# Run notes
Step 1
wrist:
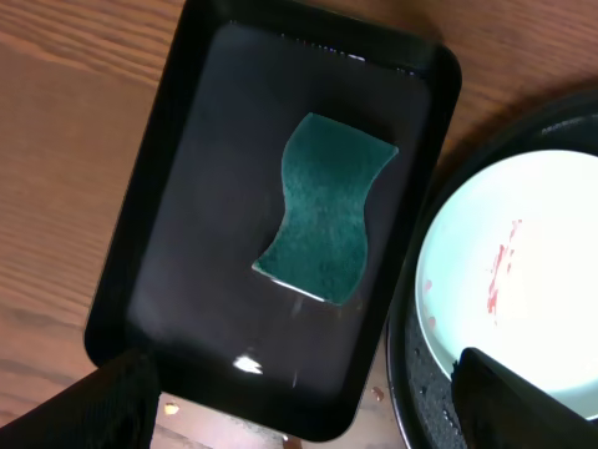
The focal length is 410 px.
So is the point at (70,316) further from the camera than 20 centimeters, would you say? Yes
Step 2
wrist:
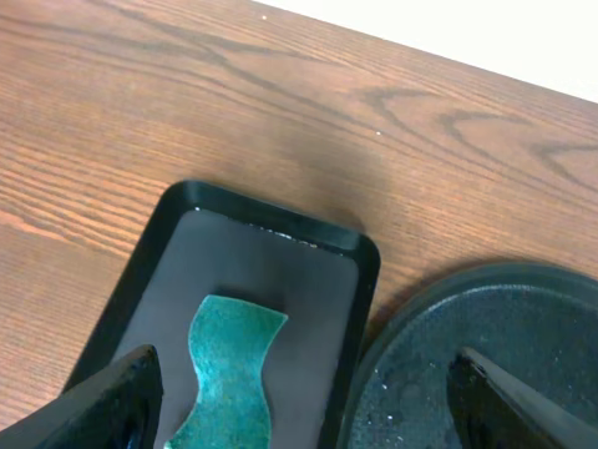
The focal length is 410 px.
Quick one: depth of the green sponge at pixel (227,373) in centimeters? Roughly 29.3 centimeters
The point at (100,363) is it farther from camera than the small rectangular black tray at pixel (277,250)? No
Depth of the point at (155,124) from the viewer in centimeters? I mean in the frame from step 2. Roughly 40.9 centimeters
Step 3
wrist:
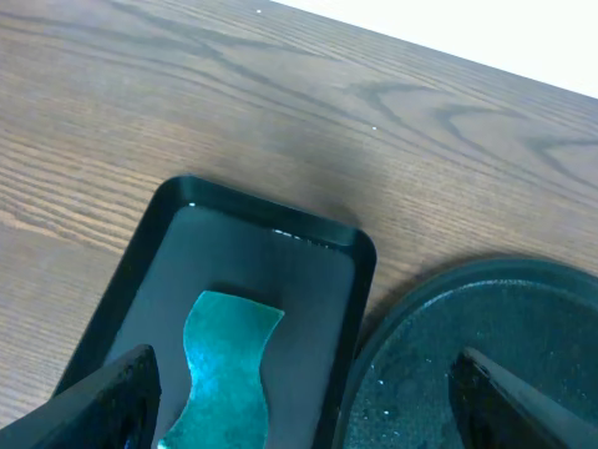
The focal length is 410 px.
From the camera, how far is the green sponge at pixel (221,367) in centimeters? Roughly 29.4 centimeters
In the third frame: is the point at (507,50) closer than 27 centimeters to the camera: No
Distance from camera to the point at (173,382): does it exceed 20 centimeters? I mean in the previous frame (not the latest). Yes
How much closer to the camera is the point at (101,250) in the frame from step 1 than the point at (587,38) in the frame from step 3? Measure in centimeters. 11.0 centimeters
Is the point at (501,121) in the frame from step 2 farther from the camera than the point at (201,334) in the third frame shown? Yes
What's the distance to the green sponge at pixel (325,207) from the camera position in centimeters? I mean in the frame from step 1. Roughly 26.9 centimeters
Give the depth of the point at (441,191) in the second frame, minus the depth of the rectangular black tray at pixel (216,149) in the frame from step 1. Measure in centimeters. 10.5 centimeters
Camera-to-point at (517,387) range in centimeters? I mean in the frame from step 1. Roughly 7.2 centimeters
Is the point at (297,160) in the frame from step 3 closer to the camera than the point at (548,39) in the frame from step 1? No
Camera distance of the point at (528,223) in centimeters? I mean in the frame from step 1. Roughly 28.6 centimeters
